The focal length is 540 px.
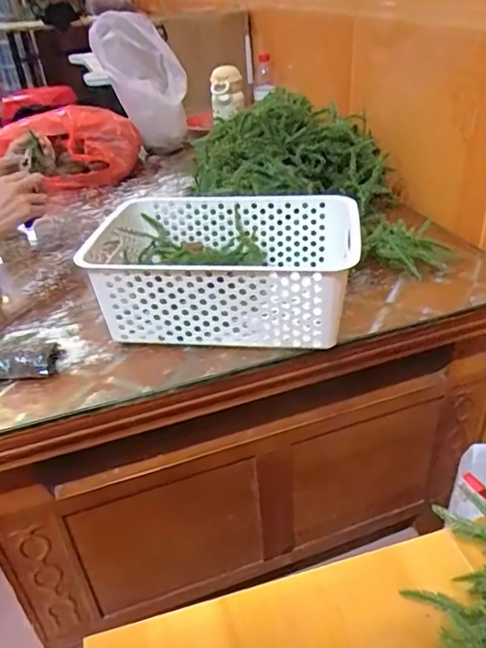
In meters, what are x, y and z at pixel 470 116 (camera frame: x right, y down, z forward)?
(0.342, -0.311, 0.808)

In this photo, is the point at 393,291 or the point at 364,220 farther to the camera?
the point at 364,220

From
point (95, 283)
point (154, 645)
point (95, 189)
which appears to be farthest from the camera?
point (95, 189)

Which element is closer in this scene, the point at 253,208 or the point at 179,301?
the point at 179,301

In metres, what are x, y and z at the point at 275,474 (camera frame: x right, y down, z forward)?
(0.046, 0.215, 0.763)

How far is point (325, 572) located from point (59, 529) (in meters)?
0.395

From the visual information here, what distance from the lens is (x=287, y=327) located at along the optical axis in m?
0.597

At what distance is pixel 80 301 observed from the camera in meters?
0.766

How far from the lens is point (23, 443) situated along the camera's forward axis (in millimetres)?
564

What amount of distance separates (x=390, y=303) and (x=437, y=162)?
291mm

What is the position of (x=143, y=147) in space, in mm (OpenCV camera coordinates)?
(-267, -472, 1448)

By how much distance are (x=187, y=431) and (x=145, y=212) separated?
12.12 inches

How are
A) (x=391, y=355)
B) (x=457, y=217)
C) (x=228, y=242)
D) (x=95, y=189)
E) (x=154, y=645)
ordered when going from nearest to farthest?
(x=154, y=645), (x=391, y=355), (x=228, y=242), (x=457, y=217), (x=95, y=189)

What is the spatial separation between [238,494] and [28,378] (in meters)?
0.334

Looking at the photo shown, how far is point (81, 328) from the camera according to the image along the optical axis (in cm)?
69.9

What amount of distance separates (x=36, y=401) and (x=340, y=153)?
25.89 inches

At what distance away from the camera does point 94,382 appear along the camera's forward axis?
0.605 metres

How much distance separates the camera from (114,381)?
60.5 cm

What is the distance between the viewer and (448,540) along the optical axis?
1.422 feet

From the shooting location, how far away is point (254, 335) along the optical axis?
617 millimetres

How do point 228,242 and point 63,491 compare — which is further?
point 228,242

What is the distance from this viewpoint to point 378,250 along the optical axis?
30.27 inches

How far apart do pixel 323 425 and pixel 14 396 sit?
15.75 inches
